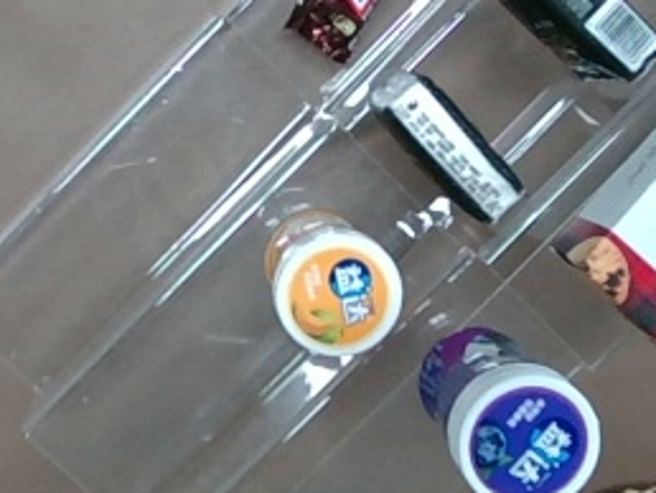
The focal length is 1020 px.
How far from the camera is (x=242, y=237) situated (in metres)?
0.571

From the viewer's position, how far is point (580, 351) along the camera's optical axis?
588 millimetres

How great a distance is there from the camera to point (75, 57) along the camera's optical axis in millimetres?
558

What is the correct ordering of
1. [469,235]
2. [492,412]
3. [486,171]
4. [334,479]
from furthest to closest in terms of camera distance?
[334,479], [469,235], [486,171], [492,412]

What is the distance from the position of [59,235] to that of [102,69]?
9.8cm

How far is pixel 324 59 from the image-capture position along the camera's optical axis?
56.4 centimetres

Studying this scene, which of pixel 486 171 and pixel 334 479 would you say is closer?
pixel 486 171

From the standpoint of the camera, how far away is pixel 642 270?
0.433 metres

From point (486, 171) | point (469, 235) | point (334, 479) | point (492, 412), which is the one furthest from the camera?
point (334, 479)

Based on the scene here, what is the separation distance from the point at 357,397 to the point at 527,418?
0.728 feet

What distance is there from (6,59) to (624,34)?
328mm

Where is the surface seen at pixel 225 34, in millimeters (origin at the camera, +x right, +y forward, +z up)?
(-58, 560, 119)

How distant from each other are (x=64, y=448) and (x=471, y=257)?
25.9 cm

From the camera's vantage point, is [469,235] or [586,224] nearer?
[586,224]

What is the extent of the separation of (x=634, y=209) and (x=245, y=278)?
22.5 cm

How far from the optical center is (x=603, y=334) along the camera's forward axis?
0.591 meters

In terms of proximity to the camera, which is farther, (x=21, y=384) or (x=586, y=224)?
(x=21, y=384)

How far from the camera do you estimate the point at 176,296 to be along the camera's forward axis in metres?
0.570

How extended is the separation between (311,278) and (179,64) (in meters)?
0.222

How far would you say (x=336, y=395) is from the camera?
59.2cm

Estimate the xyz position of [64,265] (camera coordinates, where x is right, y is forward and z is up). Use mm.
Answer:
(-151, 572, -11)

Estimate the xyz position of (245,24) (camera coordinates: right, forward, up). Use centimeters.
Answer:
(-4.6, 56.0, 12.5)

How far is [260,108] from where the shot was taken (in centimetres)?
56.9
